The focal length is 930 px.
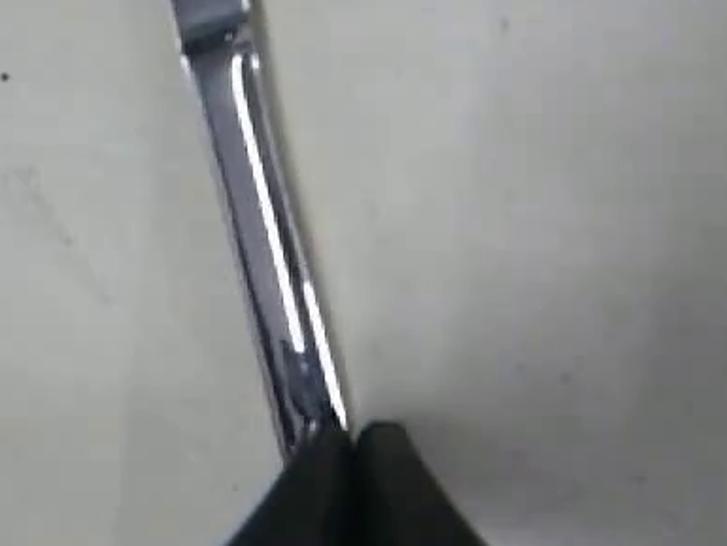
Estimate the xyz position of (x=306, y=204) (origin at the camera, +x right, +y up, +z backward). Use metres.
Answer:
(-0.008, 0.009, -0.128)

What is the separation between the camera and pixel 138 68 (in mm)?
134

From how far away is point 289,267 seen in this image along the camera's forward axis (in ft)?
0.43

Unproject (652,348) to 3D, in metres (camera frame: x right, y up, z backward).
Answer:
(0.035, -0.009, -0.116)

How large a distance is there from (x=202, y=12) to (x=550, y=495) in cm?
8.1

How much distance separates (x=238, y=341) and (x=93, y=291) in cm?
2.5

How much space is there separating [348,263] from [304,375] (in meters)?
0.02

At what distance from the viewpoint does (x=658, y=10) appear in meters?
0.11

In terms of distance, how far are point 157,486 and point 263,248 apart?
0.138ft

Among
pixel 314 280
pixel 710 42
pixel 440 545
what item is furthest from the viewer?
pixel 314 280

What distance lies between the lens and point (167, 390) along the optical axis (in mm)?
140

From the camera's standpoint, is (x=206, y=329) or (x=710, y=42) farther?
(x=206, y=329)

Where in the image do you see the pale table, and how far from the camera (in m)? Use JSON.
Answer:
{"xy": [673, 125], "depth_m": 0.112}

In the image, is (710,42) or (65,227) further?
(65,227)

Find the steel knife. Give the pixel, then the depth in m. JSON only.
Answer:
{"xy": [244, 201], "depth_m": 0.131}

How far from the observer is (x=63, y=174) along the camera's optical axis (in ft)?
0.46

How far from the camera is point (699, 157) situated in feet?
0.36

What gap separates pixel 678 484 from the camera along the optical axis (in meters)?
0.12

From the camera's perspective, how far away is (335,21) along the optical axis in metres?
0.12
